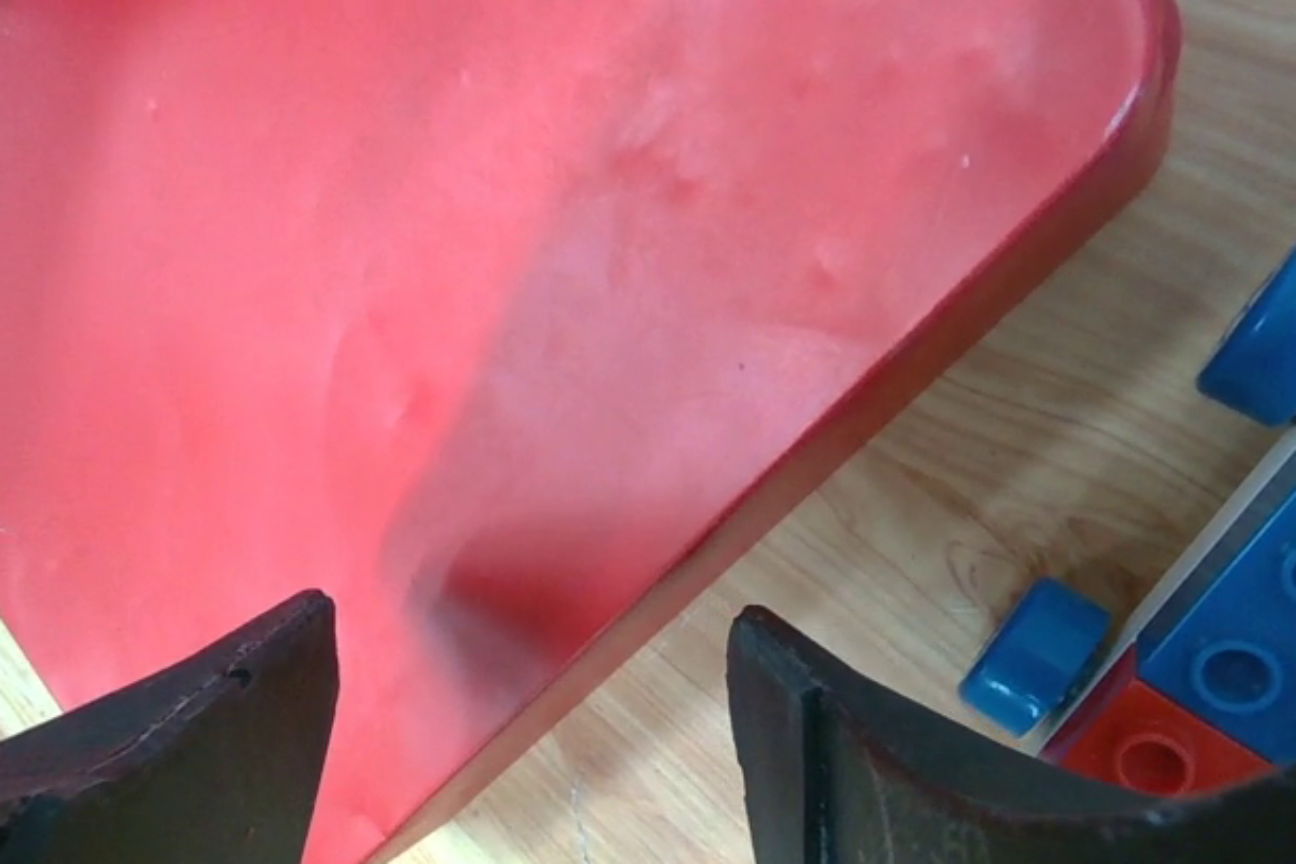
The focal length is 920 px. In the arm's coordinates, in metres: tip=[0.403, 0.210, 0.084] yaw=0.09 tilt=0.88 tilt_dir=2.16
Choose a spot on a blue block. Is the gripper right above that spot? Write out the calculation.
Blue block: pixel (1035, 663)
Spot straight below the gripper: (530, 614)
Gap right in the picture ≈ 0.072 m
Gap up in the picture ≈ -0.008 m
Picture right, in the arm's axes = (cos(yaw), sin(yaw)) = (cos(0.09), sin(0.09)) = (0.996, 0.090)
Picture up, in the arm's axes = (-sin(yaw), cos(yaw)) = (-0.090, 0.996)
Move = gap right · picture right + gap up · picture up = 0.072 · (0.996, 0.090) + (-0.008) · (-0.090, 0.996) = (0.072, -0.001) m
Target = tip + move = (0.403, 0.210) + (0.072, -0.001) = (0.475, 0.209) m
Length of the move = √(0.072² + (-0.001)²) = 0.072 m
Lined up (within 0.02 m)? 0.072 ≥ 0.02, so no
